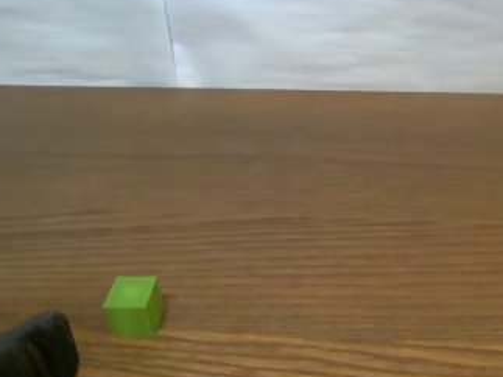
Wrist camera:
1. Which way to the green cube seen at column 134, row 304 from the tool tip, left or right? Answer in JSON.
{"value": "left"}
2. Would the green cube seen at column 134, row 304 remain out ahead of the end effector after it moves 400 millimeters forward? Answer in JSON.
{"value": false}
